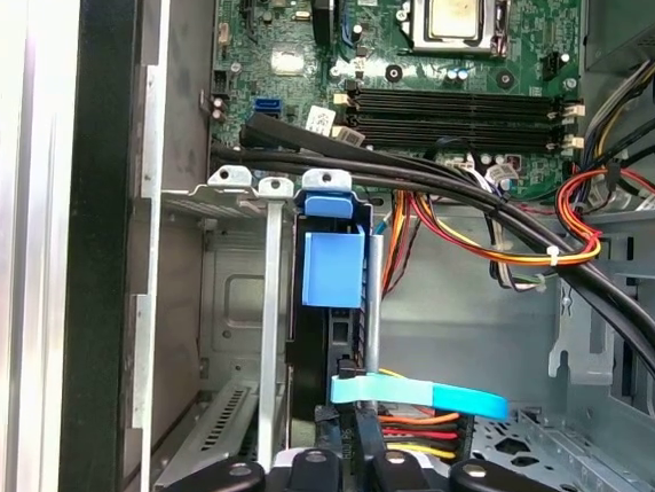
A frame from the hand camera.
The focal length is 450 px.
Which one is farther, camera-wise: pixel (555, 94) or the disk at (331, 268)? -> Pixel (555, 94)
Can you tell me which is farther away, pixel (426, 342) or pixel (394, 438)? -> Pixel (426, 342)
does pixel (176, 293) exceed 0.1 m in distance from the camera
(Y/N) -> Y
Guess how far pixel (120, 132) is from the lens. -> 0.142 m
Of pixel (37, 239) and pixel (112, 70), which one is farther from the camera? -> Pixel (37, 239)
